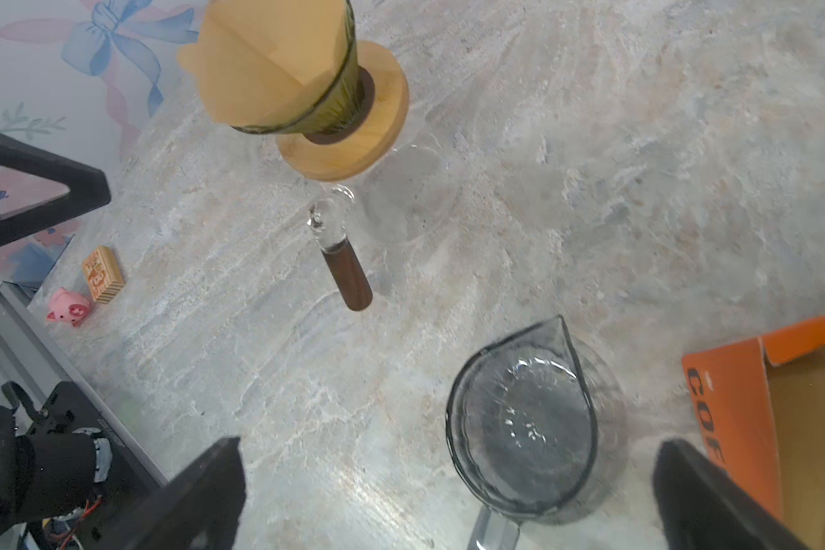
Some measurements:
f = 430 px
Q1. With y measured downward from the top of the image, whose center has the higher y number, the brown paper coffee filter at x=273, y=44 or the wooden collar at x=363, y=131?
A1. The wooden collar.

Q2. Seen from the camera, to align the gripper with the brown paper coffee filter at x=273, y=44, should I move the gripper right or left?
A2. Left.

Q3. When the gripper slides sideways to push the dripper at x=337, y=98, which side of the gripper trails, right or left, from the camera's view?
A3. Right.

